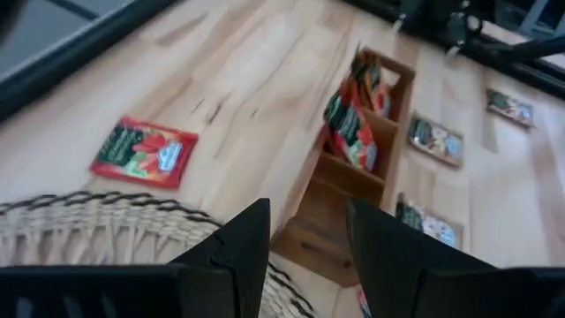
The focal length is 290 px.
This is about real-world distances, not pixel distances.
Query: What's the length of the vector from the spot at pixel <529, 43> to the spot at pixel <410, 291>?
Result: 0.60 m
Query: Is the spot at pixel <225, 254> out past 0.049 m from the camera? (yes/no)
Result: Yes
Query: Camera-wise, the spot at pixel <101, 103> or the spot at pixel <85, 192>, which is closer?
Result: The spot at pixel <85, 192>
Query: In this image, which is closer: the spot at pixel <379, 61> or the spot at pixel <529, 43>?
Result: The spot at pixel <379, 61>
